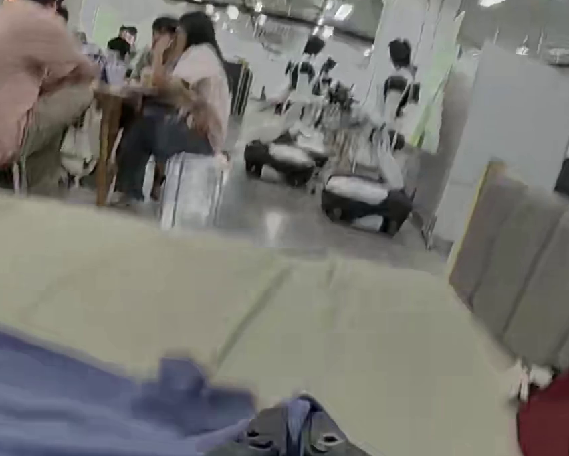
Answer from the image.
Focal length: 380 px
Question: Quick one: depth of the surface at (231, 418)?
A: 0.209 m B: 0.411 m
Answer: B: 0.411 m

Question: Quick one: depth of the surface at (358, 239)?
A: 2.703 m B: 1.077 m C: 1.706 m
Answer: A: 2.703 m

Question: Quick one: depth of the surface at (506, 280)?
A: 2.379 m B: 1.620 m C: 0.751 m D: 1.103 m
Answer: C: 0.751 m

